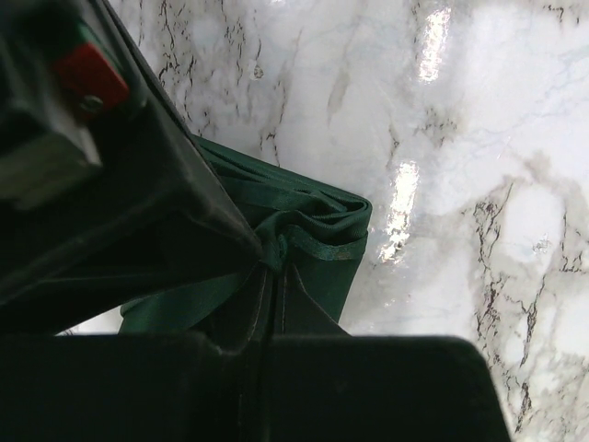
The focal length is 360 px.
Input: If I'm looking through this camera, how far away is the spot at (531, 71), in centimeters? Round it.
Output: Somewhere near 14cm.
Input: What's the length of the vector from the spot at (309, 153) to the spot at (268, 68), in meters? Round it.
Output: ~0.04m
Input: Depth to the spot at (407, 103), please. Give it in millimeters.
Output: The spot at (407, 103) sits about 140mm away.
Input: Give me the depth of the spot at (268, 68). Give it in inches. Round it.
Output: Looks like 5in.
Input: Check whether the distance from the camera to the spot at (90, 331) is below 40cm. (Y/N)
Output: Y
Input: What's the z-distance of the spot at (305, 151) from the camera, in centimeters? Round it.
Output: Estimated at 15cm.
